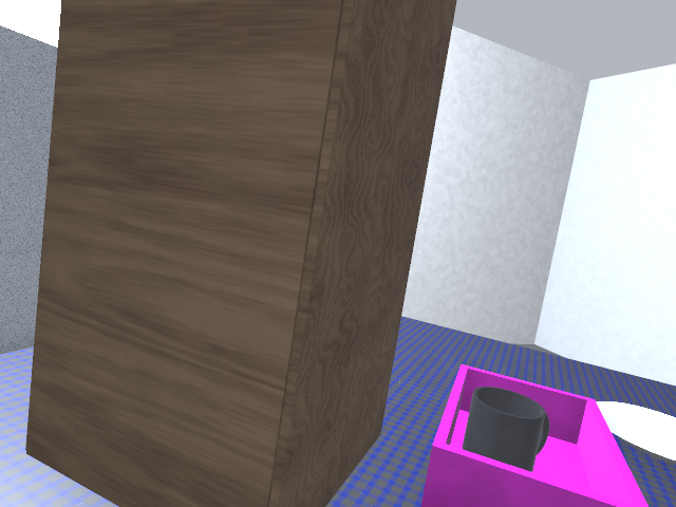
What's the depth of the mug at (504, 428) in this frame, in inches? Round it.
Approximately 20 in.
what is distance of the spot at pixel (318, 456) to the camera
Give it in inches. Round it.
Approximately 16 in.
What's the z-distance of the spot at pixel (554, 457) from the camera, in inches? Round it.
The camera is 25 in from the spot at pixel (554, 457).
Does the spot at pixel (492, 490) sit beyond the 30 in mark from the camera? Answer yes or no.
No.
What's the range from the camera to the spot at pixel (639, 505), in inches? Round it.
Close to 16 in.
